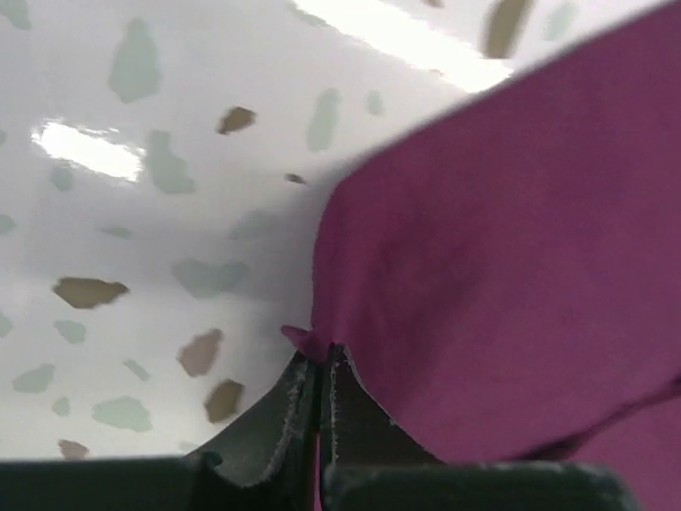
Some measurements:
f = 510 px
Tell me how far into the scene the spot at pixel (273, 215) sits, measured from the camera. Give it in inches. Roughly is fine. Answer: 6 in
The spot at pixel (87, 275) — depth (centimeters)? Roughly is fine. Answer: 15 cm
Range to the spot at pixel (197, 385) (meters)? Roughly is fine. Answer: 0.18 m
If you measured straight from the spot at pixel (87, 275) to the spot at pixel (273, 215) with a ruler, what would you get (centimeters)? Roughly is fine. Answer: 6 cm
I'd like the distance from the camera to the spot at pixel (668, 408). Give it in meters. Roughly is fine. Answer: 0.23 m
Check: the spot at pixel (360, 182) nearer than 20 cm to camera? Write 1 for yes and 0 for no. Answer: 1
